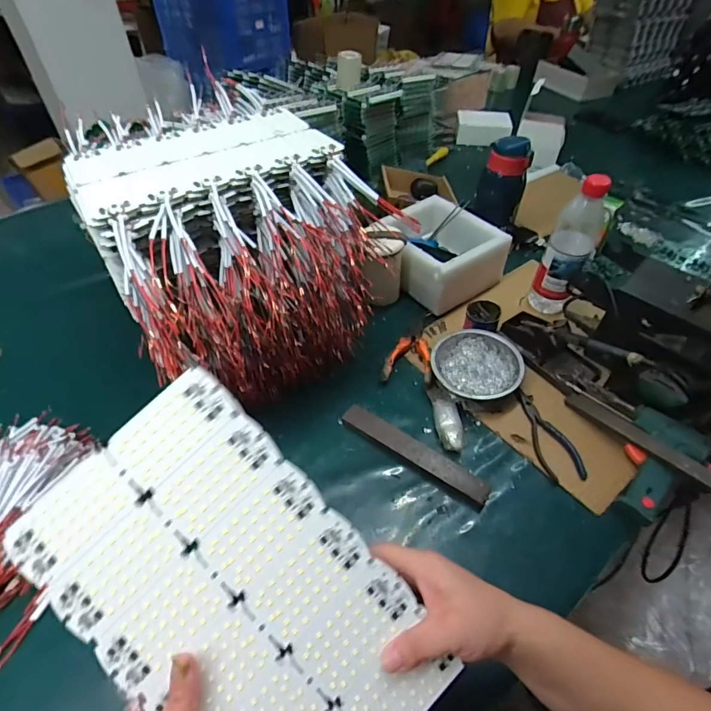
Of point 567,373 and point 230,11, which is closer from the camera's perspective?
point 567,373

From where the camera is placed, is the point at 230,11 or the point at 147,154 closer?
the point at 147,154

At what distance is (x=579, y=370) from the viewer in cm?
65.1

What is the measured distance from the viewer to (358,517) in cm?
51.6

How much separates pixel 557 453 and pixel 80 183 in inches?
26.21

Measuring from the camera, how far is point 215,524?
0.32m

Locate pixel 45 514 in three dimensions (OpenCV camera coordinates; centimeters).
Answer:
(-22.4, 11.5, 31.3)

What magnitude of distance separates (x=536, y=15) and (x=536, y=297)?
1713mm

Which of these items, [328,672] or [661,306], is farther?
[661,306]

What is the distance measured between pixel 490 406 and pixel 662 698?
0.35 metres

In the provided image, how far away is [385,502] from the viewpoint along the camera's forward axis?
531 mm

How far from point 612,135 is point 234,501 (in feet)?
4.59

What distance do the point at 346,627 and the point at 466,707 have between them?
452 mm

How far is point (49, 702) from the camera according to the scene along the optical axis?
0.41m

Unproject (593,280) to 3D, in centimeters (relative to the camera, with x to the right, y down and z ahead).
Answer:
(32.5, -10.2, 59.2)

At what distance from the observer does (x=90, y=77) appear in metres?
1.88

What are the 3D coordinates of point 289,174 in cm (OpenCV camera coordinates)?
(-7.8, -21.2, 50.8)

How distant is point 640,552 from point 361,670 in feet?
1.80

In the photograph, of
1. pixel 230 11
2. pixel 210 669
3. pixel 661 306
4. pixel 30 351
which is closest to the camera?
pixel 210 669

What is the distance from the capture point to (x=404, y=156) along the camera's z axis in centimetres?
105.3

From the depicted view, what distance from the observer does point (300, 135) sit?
56.7cm

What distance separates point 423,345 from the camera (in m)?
0.68

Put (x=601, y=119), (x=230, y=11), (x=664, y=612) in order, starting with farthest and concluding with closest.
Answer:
(x=230, y=11) > (x=601, y=119) > (x=664, y=612)
